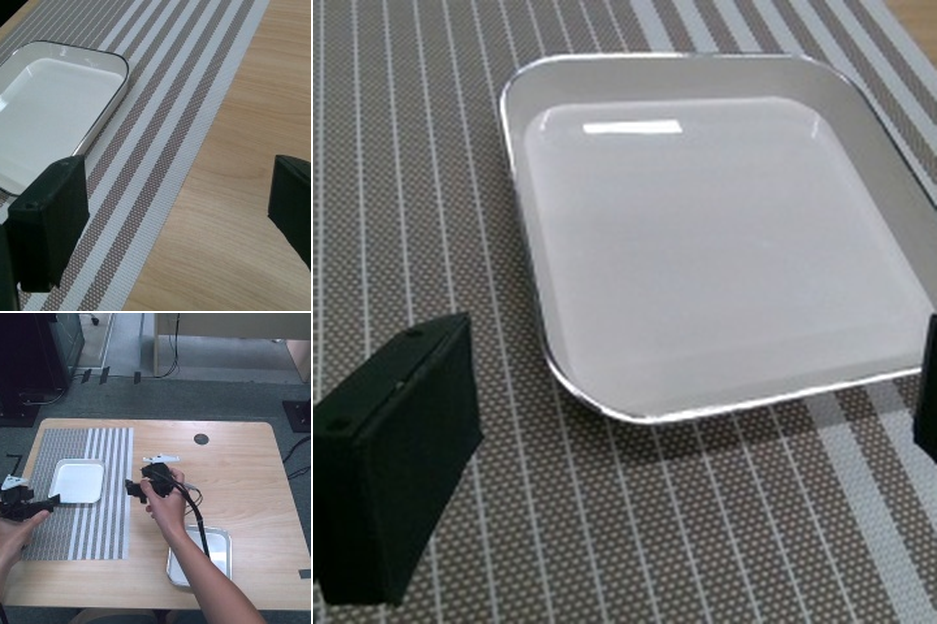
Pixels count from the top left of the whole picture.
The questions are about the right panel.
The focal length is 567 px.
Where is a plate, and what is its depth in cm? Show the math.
Pixel: (709, 245)
Endpoints: (529, 255), (920, 180)
Apparent span = √((920 − 529)² + (255 − 180)²) = 398 px
Actual span ≈ 15.0 cm
Distance from the camera = focal length × actual span / apparent span = 567 × 15.0 / 398 = 21.4 cm
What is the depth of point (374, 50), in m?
0.230
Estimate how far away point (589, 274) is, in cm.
19.1
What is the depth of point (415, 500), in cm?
7.4
